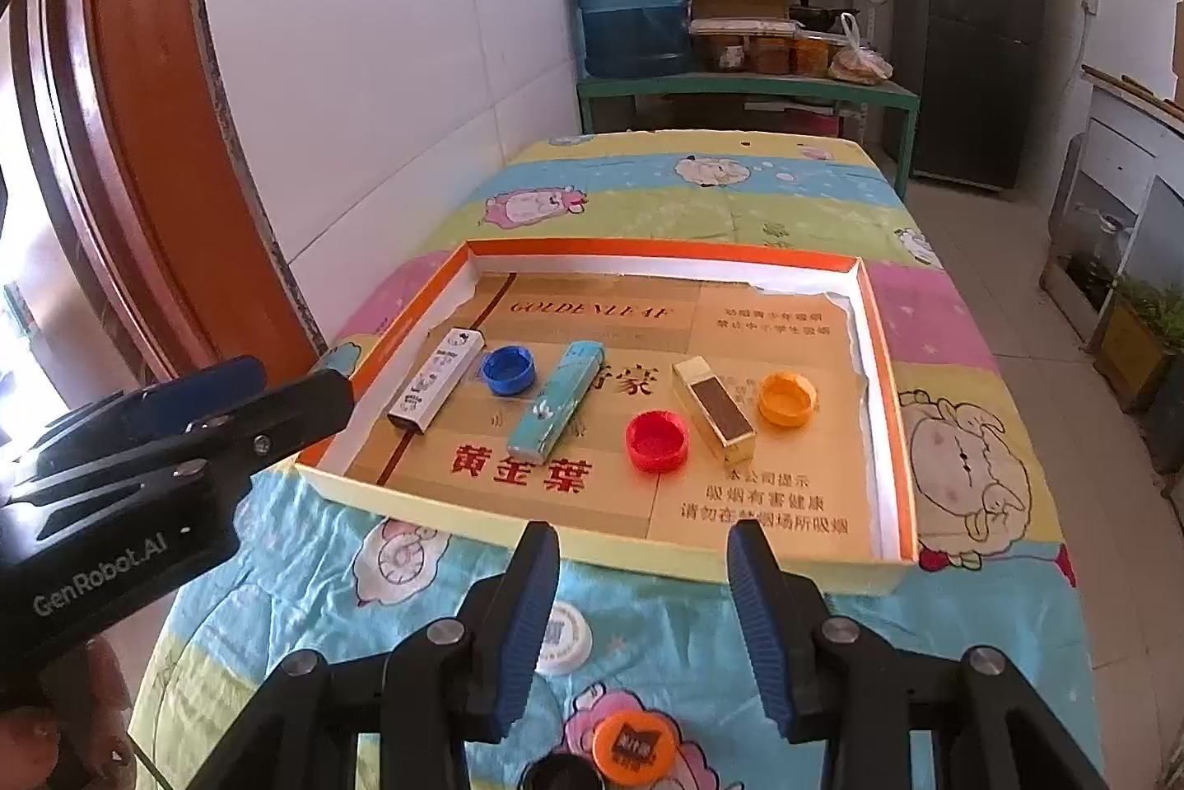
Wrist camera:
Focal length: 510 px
1. Against the red cap at x=654, y=436, is the black cap at x=562, y=788 farther from or nearer to the camera? Reply farther or closer.
Closer
2. To get the teal lighter to the black cap at x=562, y=788, which way does it have to go in the frame: down or up?
Down
3. Is the teal lighter closer to the camera than the black cap at x=562, y=788? Answer closer if so, farther if not.
Farther
4. To place the black cap at x=562, y=788 at the red cap at x=654, y=436, would a person move it down or up in the picture?
Up
5. For grasp planning: is the width of the red cap at x=654, y=436 more than 1 centimeter? (Y/N)
Y
6. When the black cap at x=562, y=788 is moved to the blue bottle cap at x=508, y=368, is the motion up or down in the image?
Up
7. Compared with the black cap at x=562, y=788, is the blue bottle cap at x=508, y=368 closer to the camera or farther from it?
Farther
